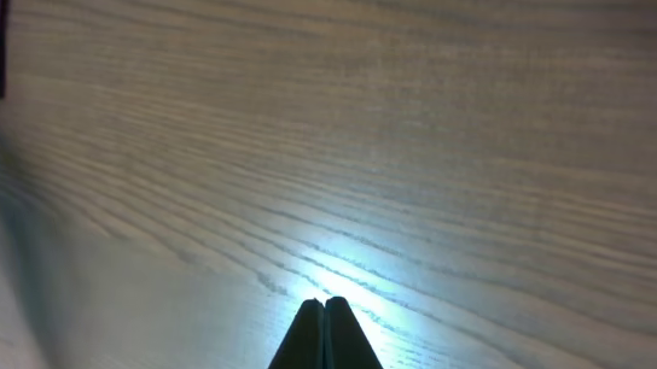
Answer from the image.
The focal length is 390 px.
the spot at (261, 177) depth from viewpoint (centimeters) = 29.4
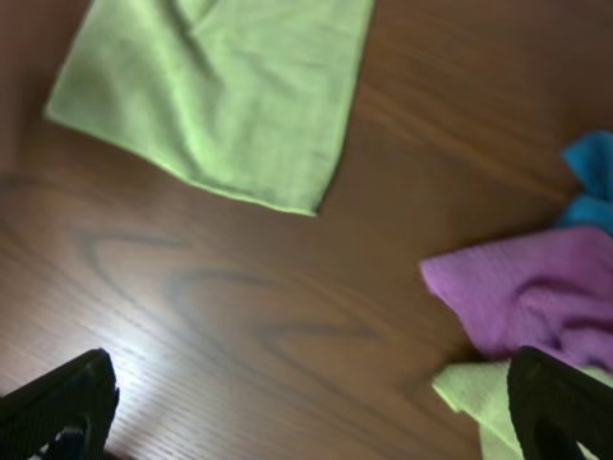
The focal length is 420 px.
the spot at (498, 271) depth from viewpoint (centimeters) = 35.3
